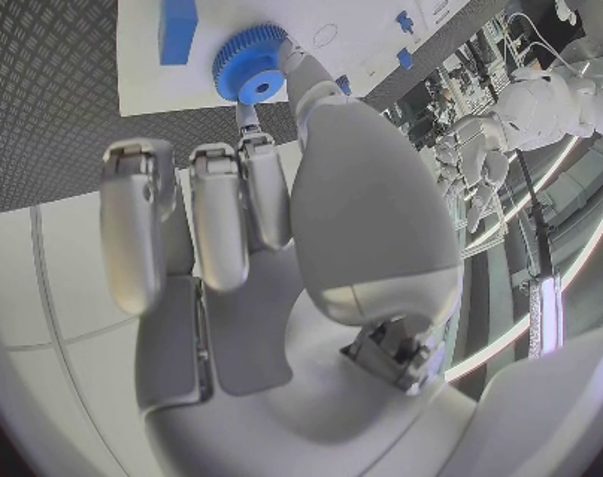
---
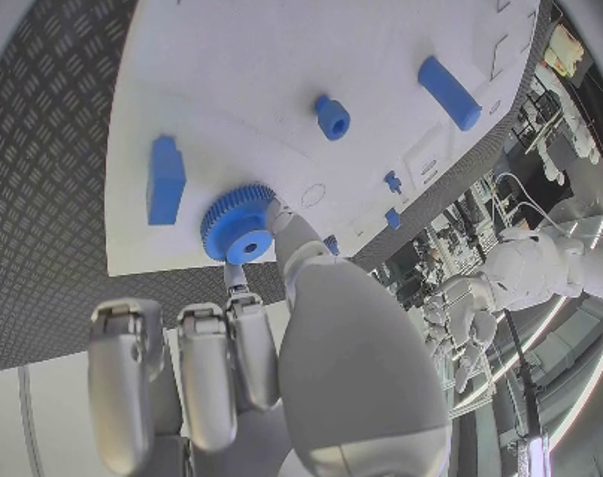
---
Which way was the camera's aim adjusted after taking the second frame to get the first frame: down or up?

Down

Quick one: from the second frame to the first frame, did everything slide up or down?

Up

